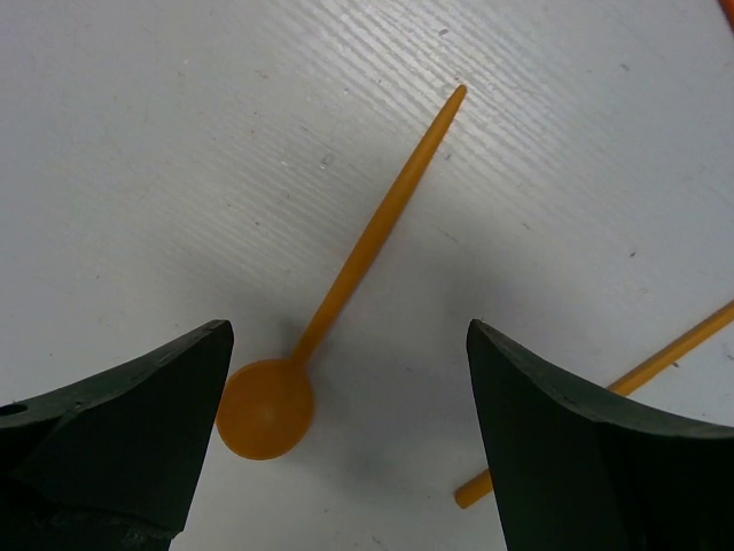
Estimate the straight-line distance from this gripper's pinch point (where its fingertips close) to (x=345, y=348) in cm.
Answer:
5.0

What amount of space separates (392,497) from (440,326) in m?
0.091

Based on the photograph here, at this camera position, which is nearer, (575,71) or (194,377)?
(194,377)

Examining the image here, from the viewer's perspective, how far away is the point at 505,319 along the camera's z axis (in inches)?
7.36

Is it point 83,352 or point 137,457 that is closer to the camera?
point 137,457

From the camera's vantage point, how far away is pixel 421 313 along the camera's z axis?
19.0cm

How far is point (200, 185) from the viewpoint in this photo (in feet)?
0.605

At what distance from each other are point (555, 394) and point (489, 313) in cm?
10.2

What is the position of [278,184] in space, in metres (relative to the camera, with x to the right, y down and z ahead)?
(-0.036, -0.040, 0.181)

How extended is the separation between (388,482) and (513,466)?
0.124m

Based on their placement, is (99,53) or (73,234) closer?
(99,53)

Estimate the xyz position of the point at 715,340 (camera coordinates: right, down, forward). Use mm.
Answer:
(141, 24, 180)

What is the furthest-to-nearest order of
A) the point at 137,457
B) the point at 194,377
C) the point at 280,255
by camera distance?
the point at 280,255 > the point at 194,377 > the point at 137,457

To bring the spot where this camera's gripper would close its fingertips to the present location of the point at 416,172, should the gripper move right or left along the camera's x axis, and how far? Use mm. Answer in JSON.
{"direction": "right", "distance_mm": 25}

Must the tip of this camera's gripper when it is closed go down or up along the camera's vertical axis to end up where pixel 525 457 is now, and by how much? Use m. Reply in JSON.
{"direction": "down", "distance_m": 0.021}

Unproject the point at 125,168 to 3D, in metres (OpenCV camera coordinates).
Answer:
(-0.101, -0.048, 0.186)

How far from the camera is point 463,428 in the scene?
0.203 meters

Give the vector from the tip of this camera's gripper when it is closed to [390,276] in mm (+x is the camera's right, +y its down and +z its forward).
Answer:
(16, -19, 37)

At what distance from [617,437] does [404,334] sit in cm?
13.3

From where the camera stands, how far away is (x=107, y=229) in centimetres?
19.4

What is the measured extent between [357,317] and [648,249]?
0.390 feet

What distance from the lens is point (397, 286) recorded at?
0.188 m

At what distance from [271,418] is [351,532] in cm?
8.0

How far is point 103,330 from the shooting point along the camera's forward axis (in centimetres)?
20.8

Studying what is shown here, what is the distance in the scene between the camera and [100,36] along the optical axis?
17.2cm

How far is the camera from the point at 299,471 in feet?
0.714

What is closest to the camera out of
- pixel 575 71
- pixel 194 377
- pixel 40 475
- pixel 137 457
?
pixel 40 475
